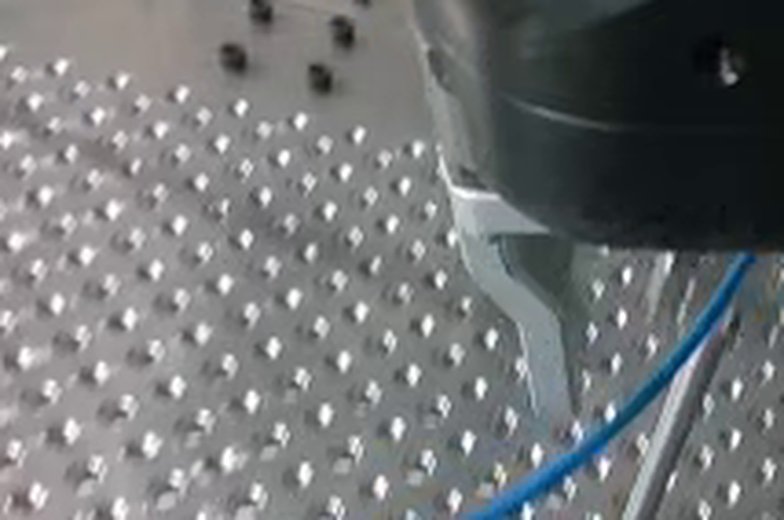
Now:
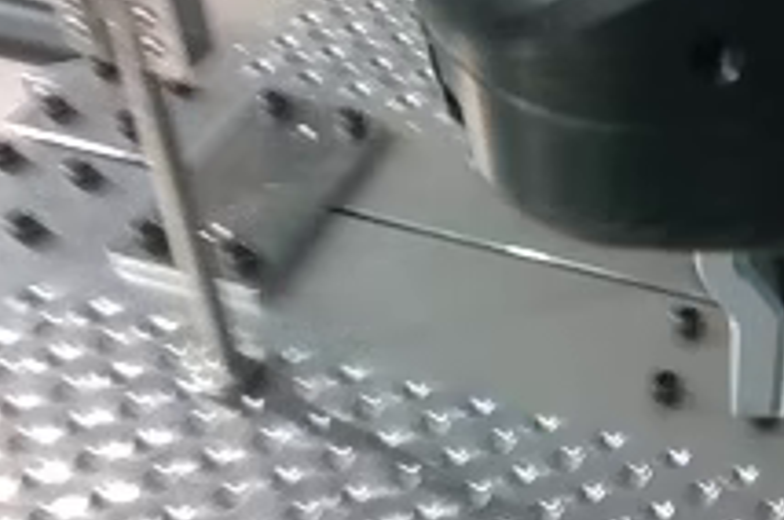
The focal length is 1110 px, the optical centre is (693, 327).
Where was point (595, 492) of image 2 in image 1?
[163, 133]
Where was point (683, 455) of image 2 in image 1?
[246, 111]
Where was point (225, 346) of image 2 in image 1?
out of view
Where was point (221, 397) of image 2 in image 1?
out of view
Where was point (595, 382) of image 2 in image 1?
[169, 57]
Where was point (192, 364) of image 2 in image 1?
out of view
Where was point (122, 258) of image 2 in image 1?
out of view
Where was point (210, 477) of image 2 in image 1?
out of view
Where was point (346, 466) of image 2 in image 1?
out of view
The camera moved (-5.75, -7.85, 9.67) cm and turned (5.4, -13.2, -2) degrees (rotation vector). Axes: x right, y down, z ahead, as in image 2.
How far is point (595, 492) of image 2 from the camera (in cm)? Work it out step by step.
Same point in image 1: (163, 133)
Lens distortion: small
Without the rotation = (163, 133) rotated by (-5.4, 13.2, 2) degrees = (459, 238)
Parallax in y = 238 - 492 = -254 px
Pixels from centre = 238 - 327 = -89 px
Depth = (focal length × move down - pixels from centre × move ahead) / parallax = (1110 × (-7.85) - (-89) × 9.67) / (-254) = (-8713.5 - (-860.63)) / (-254) = -7852.87 / (-254) = 30.9 cm
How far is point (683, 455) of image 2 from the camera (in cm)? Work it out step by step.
Same point in image 1: (246, 111)
Lens distortion: small
Without the rotation = (246, 111) rotated by (-5.4, 13.2, 2) degrees = (532, 218)
Parallax in y = 218 - 455 = -237 px
Pixels from centre = 218 - 327 = -109 px
Depth = (focal length × move down - pixels from centre × move ahead) / parallax = (1110 × (-7.85) - (-109) × 9.67) / (-237) = (-8713.5 - (-1054.03)) / (-237) = -7659.47 / (-237) = 32.3 cm
